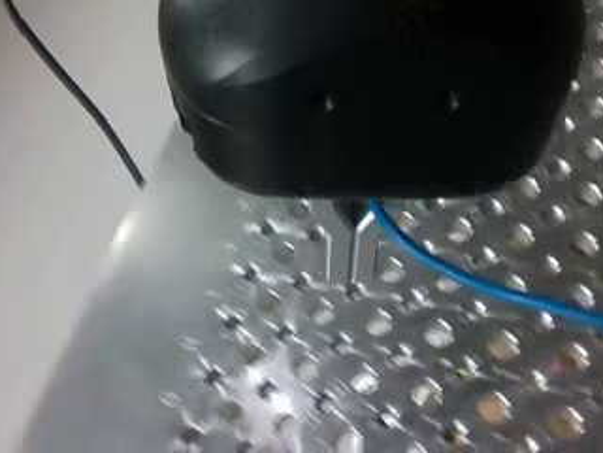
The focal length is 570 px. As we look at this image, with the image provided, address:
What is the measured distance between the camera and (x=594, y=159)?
20.5cm

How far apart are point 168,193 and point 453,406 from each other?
14.1 cm

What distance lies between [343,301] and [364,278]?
1.1 cm

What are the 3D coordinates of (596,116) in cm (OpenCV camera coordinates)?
(11.0, -4.1, 21.5)

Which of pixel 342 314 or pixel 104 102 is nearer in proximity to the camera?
pixel 342 314

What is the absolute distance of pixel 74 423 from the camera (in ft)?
0.647

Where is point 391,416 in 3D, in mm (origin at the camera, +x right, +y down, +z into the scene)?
(28, 59, 175)

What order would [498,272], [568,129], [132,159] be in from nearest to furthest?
[498,272], [568,129], [132,159]

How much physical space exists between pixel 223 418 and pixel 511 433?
0.294 feet

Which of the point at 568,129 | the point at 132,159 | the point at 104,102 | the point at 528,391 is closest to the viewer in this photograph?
the point at 528,391

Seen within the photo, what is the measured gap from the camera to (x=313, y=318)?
19.8cm

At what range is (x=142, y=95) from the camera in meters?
0.278

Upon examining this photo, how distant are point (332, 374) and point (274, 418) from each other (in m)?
0.023

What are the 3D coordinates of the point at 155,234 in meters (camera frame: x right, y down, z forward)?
(-0.059, 0.003, 0.232)

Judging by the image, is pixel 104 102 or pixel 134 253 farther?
pixel 104 102

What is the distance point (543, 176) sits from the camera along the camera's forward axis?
206mm

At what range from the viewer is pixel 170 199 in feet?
0.787

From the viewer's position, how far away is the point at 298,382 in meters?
0.187

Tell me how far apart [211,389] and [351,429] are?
0.049 m

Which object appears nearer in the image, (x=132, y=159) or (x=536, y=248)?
(x=536, y=248)

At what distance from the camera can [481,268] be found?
0.194 metres

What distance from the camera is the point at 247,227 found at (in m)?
0.224
